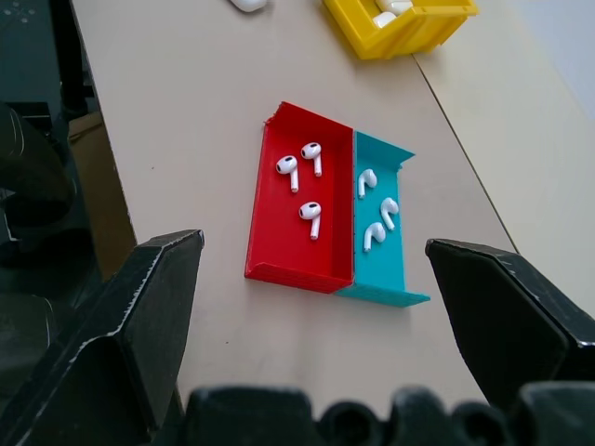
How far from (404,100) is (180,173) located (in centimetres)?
28.6

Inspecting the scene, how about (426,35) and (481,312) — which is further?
(426,35)

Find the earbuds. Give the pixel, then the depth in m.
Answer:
(288, 165), 0.300 m

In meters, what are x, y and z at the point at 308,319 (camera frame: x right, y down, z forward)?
(0.011, 0.070, 0.266)

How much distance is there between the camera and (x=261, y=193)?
0.954 ft

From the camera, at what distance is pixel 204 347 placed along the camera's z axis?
9.03 inches

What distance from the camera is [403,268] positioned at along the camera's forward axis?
322mm

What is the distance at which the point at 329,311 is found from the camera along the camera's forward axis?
0.903ft

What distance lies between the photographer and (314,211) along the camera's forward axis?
29.2 centimetres

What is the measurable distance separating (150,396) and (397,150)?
0.323 metres

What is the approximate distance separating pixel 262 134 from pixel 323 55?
0.144 meters

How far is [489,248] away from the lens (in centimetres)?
8.1

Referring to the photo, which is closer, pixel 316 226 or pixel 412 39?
pixel 316 226

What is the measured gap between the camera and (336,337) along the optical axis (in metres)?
0.269

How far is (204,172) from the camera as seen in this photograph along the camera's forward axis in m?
0.281

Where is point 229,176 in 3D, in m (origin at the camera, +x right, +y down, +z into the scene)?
(-0.050, -0.036, 0.288)

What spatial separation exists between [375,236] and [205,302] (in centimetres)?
15.5

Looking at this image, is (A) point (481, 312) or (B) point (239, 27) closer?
(A) point (481, 312)
